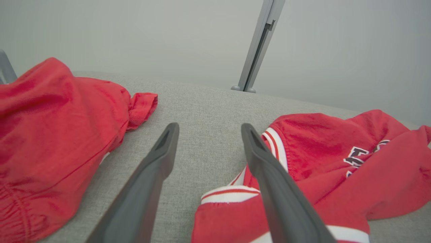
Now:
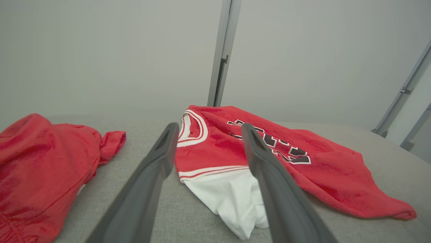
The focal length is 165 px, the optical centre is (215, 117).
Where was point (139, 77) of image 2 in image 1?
[170, 39]
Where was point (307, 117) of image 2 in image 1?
[351, 105]
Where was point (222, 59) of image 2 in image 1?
[266, 24]
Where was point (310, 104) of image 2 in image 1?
[359, 90]
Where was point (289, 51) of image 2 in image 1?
[350, 22]
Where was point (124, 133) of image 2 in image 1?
[155, 96]
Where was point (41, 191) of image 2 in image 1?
[52, 158]
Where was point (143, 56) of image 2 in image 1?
[176, 14]
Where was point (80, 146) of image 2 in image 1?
[105, 105]
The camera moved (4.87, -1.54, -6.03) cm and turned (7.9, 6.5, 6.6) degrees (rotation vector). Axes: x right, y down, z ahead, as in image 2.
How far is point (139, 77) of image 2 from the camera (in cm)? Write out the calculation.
Match in image 1: (170, 39)
Lens distortion: small
Without the rotation = (170, 39) rotated by (-7.9, -6.5, -6.6) degrees = (145, 69)
Parallax in y = 69 - 77 = -8 px, too small to triangulate
Depth by eye ≈ 64.9 cm
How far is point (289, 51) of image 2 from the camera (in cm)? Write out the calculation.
Match in image 1: (350, 22)
Lens distortion: too large to triangulate
Depth by eye ≈ 70.7 cm
